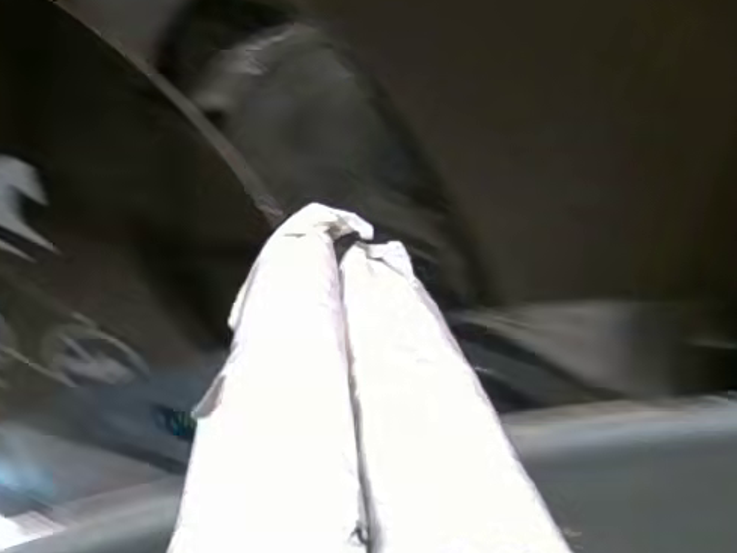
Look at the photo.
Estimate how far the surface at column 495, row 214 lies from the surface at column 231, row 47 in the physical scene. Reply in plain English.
From the surface at column 231, row 47 to the surface at column 495, row 214 it is 10.9 centimetres.
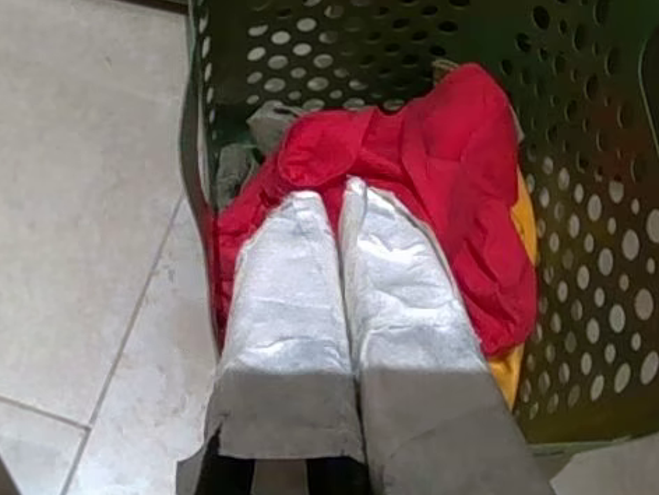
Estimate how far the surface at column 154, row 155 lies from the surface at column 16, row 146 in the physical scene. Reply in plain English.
From the surface at column 16, row 146 to the surface at column 154, row 155 it is 11.9 centimetres.
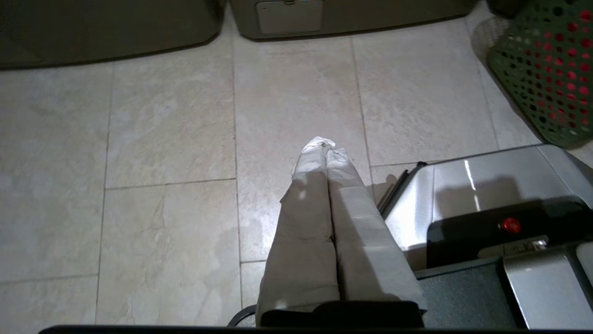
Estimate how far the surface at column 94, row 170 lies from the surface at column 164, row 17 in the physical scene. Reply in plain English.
From the surface at column 164, row 17 to the surface at column 94, row 170 it is 43.2 centimetres.
